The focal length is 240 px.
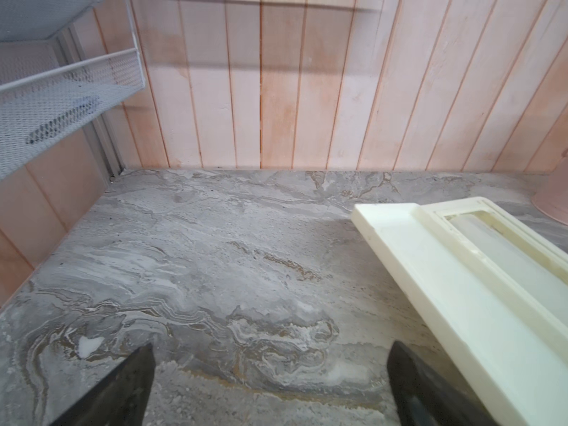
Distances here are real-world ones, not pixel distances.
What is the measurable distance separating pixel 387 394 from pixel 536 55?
1.815 feet

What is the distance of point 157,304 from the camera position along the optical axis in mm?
231

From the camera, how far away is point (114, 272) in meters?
0.257

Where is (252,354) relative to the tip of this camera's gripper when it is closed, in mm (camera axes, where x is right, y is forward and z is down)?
(-22, 110, 63)

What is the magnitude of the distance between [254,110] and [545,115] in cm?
54.1

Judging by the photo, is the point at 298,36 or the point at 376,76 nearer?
the point at 298,36

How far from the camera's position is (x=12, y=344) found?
19.3 cm

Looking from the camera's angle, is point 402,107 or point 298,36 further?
point 402,107

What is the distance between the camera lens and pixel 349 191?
0.401m

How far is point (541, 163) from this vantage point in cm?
52.9

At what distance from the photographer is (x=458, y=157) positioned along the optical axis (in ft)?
1.675

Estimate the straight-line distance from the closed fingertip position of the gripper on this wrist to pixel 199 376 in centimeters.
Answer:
13.4

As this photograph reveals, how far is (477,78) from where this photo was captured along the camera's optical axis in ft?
1.432

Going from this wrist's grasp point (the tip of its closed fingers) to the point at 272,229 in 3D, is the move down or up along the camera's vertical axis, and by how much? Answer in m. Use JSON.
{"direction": "up", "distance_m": 0.031}

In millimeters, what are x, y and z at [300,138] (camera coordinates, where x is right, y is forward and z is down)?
(31, 462, -132)

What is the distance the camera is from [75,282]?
0.244 metres

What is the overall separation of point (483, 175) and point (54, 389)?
2.151ft

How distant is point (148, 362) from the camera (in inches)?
3.30

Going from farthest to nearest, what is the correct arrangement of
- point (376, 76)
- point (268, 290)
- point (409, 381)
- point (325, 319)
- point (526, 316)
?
point (376, 76)
point (268, 290)
point (325, 319)
point (526, 316)
point (409, 381)

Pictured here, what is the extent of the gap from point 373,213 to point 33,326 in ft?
1.079

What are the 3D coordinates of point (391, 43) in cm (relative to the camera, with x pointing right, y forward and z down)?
(16.9, 39.5, -25.2)

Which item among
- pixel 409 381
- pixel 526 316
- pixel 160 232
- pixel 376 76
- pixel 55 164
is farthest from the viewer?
pixel 376 76

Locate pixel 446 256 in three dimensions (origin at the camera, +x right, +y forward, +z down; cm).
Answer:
(13.2, 20.3, 3.3)

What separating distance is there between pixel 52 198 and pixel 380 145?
1.828ft

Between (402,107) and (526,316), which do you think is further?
(402,107)

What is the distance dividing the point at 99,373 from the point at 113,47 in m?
0.417

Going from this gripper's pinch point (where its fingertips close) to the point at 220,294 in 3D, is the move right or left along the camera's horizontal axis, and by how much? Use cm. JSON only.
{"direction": "left", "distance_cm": 6.1}
